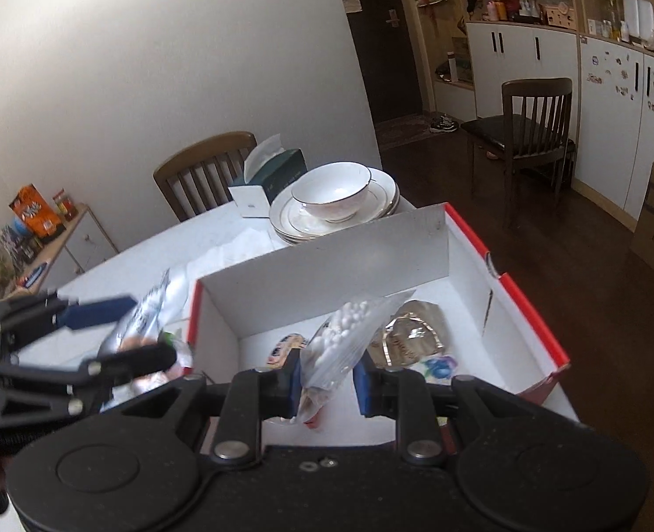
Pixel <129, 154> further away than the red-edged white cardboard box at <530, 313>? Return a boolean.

true

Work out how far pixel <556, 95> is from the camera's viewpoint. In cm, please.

It's roughly 97.7 cm from the lens.

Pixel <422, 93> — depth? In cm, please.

It's about 273.8 cm away.

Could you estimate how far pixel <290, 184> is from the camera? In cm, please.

It's 61.1 cm away.

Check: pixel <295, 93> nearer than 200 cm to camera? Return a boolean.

true

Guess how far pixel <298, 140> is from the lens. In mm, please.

Somewhere near 1277 mm.

